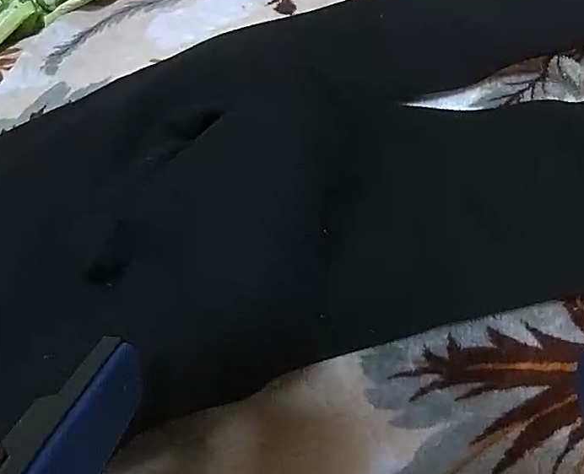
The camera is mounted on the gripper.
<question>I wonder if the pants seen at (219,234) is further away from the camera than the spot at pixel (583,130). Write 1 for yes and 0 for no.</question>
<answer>0</answer>
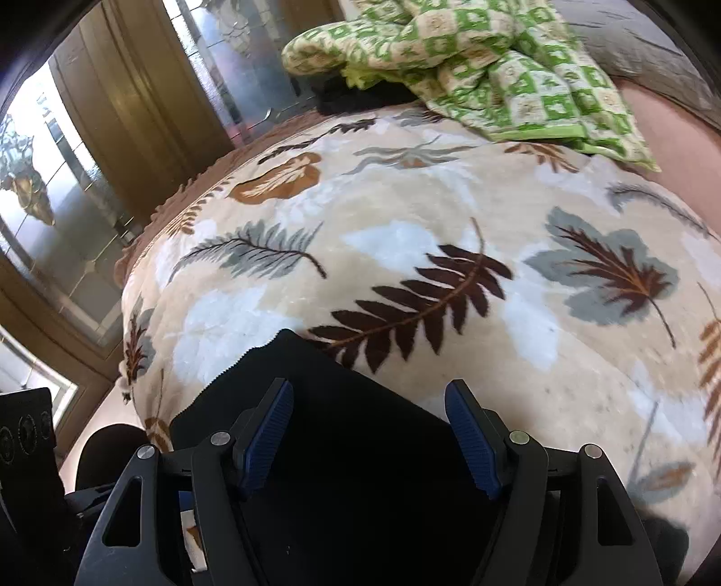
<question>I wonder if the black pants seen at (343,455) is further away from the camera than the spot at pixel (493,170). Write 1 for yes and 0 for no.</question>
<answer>0</answer>
